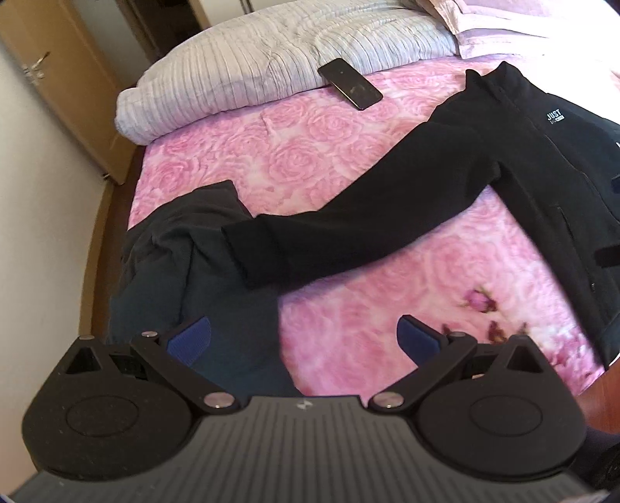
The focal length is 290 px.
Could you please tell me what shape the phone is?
A rectangle with rounded corners
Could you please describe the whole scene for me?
A bed with a pink rose-patterned cover is seen from above, with a black zip-up top and a crumpled dark grey garment laid on it. A phone lies near a folded striped quilt, and there are pale pillows at the upper right. A wooden door stands to the left, and a dark gripper fills the bottom of the view.
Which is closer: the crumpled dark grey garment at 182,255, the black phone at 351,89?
crumpled dark grey garment
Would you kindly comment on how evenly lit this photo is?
The upper right corner is very bright and washed out, while the rest of the scene is clearly lit.
